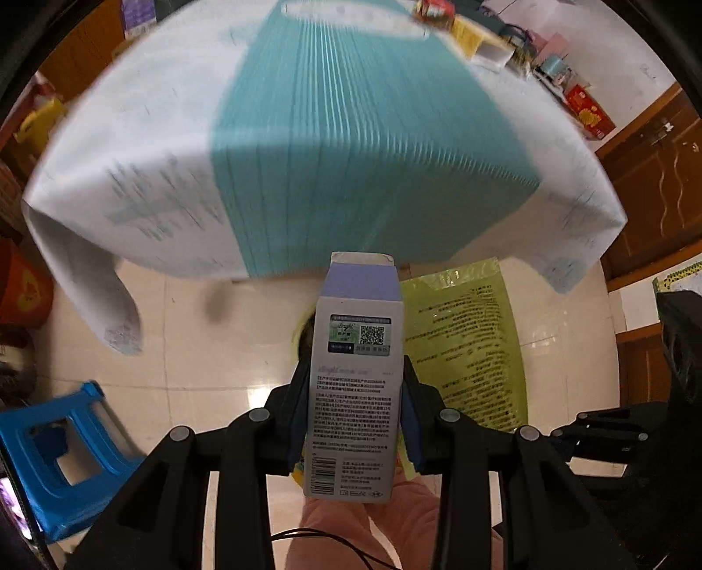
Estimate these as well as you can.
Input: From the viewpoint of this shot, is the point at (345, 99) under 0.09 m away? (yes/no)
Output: no
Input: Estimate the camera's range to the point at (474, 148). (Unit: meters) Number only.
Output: 0.146
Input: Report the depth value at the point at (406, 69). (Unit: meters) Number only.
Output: 0.164
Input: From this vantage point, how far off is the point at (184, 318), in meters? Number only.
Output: 0.681
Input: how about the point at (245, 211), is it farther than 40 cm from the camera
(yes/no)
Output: no
